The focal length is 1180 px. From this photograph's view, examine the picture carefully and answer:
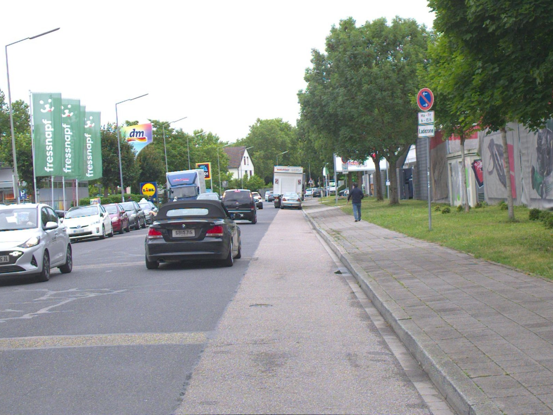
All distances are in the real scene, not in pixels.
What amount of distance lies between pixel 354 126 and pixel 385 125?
185 centimetres

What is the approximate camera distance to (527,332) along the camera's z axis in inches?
429

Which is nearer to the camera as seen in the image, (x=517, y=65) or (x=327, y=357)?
(x=327, y=357)

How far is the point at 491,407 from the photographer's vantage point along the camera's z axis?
24.8 feet

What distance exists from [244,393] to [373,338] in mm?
3671

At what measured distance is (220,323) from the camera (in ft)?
44.1

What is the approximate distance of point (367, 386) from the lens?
30.5 feet

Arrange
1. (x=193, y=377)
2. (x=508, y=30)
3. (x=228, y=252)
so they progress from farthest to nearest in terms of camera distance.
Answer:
1. (x=228, y=252)
2. (x=508, y=30)
3. (x=193, y=377)

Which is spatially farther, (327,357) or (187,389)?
(327,357)

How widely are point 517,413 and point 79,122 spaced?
180 feet

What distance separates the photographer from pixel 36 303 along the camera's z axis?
17.0m

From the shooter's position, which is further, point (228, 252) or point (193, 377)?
point (228, 252)

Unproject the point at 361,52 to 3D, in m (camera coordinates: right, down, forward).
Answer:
(4.49, -8.15, 62.62)

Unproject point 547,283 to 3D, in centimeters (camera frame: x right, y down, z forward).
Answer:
(348, 96, 1522)

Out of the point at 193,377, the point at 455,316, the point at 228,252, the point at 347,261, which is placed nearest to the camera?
the point at 193,377

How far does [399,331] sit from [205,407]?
4935 mm

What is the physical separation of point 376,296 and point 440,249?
25.1 ft

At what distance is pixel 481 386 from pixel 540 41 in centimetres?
1191

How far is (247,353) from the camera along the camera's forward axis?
10890mm

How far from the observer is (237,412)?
813 cm

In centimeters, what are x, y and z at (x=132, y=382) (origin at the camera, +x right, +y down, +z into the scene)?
(-114, 137, 936)

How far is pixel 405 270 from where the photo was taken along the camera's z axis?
19.4 metres

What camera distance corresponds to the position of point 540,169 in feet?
138
